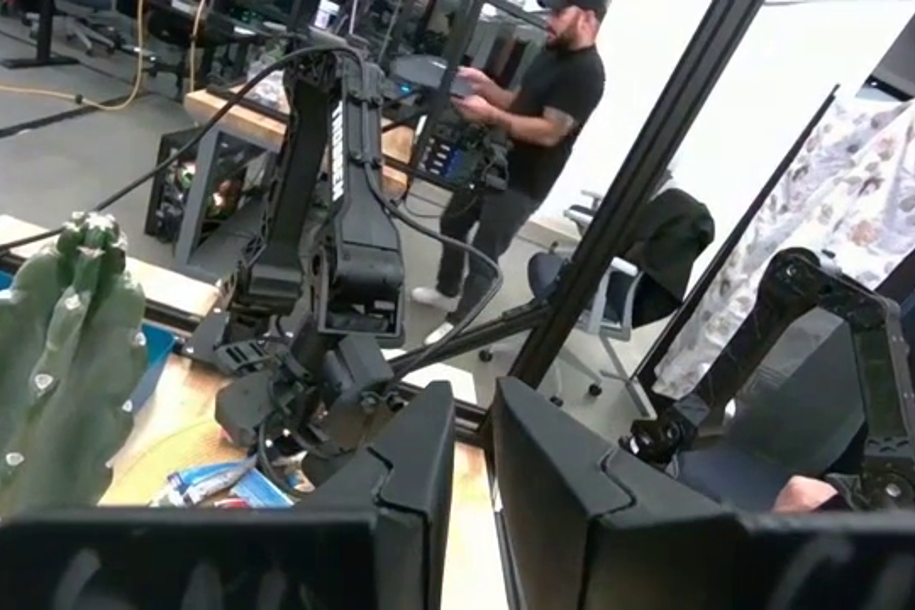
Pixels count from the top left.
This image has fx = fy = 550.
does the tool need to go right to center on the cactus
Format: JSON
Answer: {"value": false}
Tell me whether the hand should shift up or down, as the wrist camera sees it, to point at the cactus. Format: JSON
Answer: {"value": "down"}
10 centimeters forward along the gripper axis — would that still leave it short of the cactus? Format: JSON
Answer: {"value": false}
